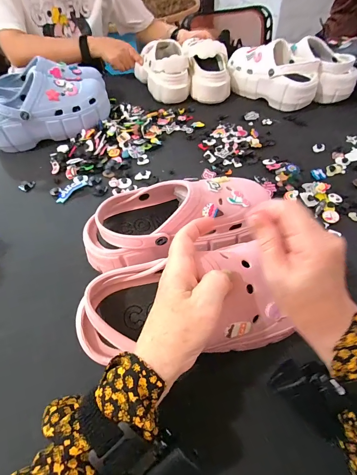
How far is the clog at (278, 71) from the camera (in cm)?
70.6
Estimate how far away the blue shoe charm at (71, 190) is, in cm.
52.2
